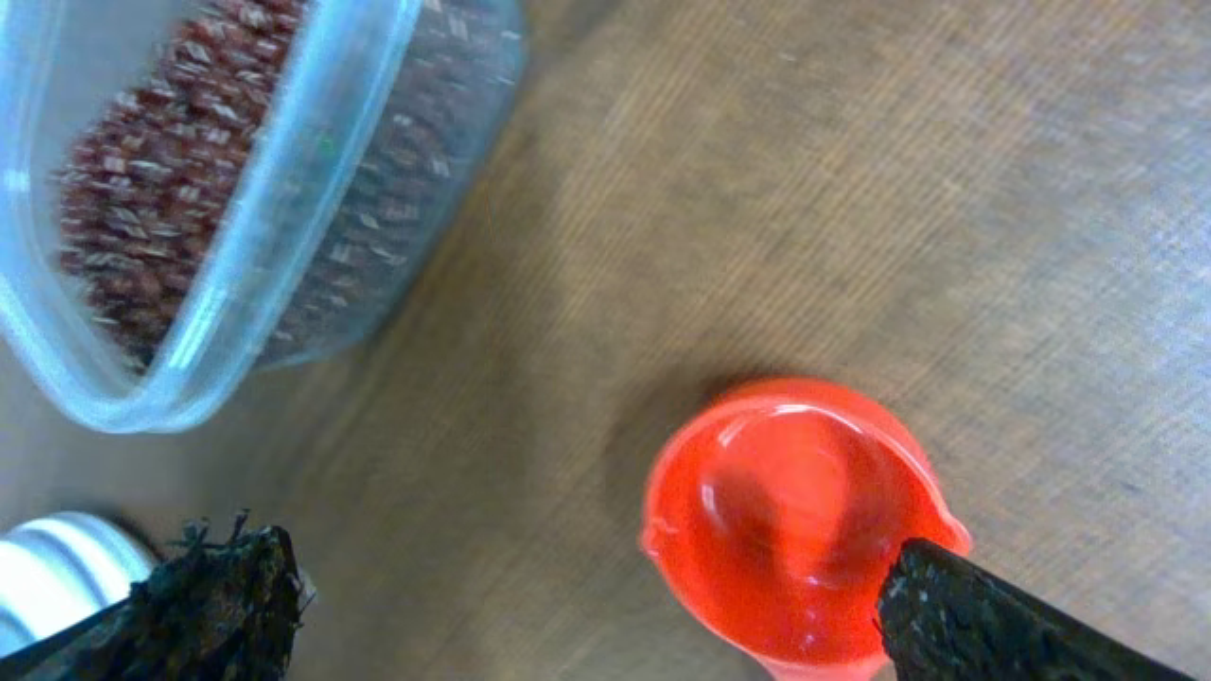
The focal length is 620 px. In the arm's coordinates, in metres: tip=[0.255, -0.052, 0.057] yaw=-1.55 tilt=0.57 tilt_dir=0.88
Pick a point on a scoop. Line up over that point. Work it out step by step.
Scoop: pixel (791, 483)
Spot straight below the gripper: (706, 471)
Error right in the image ≈ 0.018 m
Error up in the image ≈ -0.001 m
Image right, in the arm's axes = (cos(yaw), sin(yaw)) = (cos(-1.55), sin(-1.55)) = (0.021, -1.000)
Image up, in the arm's axes = (-sin(yaw), cos(yaw)) = (1.000, 0.021)
Move = error right × image right + error up × image up = 0.018 × (0.021, -1.000) + (-0.001) × (1.000, 0.021) = (-0.001, -0.018) m
Target = tip + move = (0.255, -0.052) + (-0.001, -0.018) = (0.254, -0.070) m
Length of the move = √((-0.001)² + (-0.018)²) = 0.018 m
Lined up to begin with (within 0.02 m)? 0.018 < 0.02, so yes
